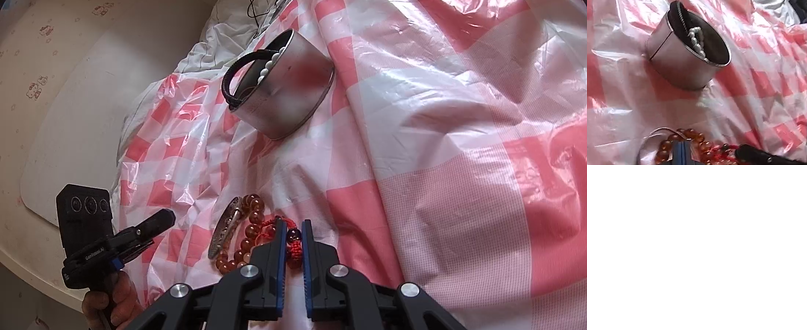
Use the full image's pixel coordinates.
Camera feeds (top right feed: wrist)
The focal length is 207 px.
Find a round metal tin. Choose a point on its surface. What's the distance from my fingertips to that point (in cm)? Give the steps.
Where the fingertips would meet: at (676, 147), depth ≈ 13.1 cm
Round metal tin: at (678, 64), depth ≈ 22.1 cm
Ahead = object depth - fingertip depth = 22.1 - 13.1 = 9.0 cm
Right of the fingertips ≈ 0.3 cm
Down from the fingertips ≈ -6.7 cm
Total distance = sqrt(ahead^2 + right^2 + down^2) = sqrt(9.0^2 + 0.3^2 + (-6.7)^2) = 11.2 cm
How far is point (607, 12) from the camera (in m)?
0.221
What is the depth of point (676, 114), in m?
0.213
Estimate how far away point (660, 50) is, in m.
0.225
